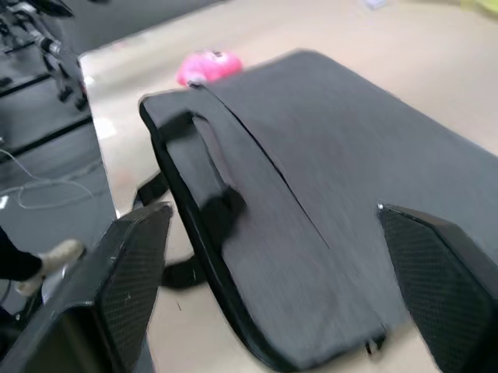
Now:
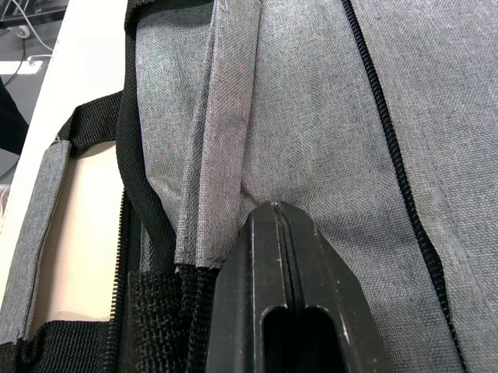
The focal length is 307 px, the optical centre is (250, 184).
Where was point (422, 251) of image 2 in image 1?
[292, 195]
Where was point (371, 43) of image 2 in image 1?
[262, 144]
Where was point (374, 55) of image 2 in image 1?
[264, 147]
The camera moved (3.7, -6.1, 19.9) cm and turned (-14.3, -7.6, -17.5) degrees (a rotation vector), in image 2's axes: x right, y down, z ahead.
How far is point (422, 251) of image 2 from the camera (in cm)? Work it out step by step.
Match in image 1: (292, 195)
Lens distortion: small
With the camera's turn undone = (292, 195) rotated by (14.3, 7.6, 17.5) degrees = (342, 137)
Disparity in y = 137 - 251 = -114 px
Pixels from centre = 137 - 184 = -47 px
Depth = (focal length * move down - pixels from centre * move ahead) / disparity = (307 * (-6.1) - (-47) * 19.9) / (-114) = (-1872.7 - (-935.3)) / (-114) = -937.4 / (-114) = 8.2 cm
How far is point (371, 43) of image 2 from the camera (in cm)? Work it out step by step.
Match in image 1: (262, 144)
Lens distortion: small
With the camera's turn undone = (262, 144) rotated by (14.3, 7.6, 17.5) degrees = (330, 74)
Disparity in x = 330 - 371 = -41 px
Pixels from centre = 330 - 250 = 80 px
Depth = (focal length * move right - pixels from centre * move ahead) / disparity = (307 * 3.7 - 80 * 19.9) / (-41) = (1135.9 - 1592) / (-41) = -456.1 / (-41) = 11.1 cm
